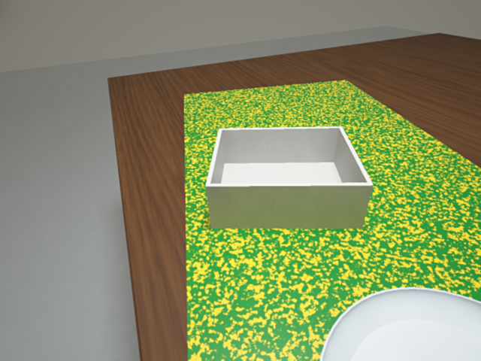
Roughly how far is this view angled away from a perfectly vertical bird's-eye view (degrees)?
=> 56 deg.
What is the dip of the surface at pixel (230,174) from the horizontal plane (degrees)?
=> 0 deg.
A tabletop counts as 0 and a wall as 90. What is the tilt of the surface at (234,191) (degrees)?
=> 90 deg.
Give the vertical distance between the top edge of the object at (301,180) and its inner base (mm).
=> 46 mm.
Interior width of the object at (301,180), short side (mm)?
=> 109 mm.
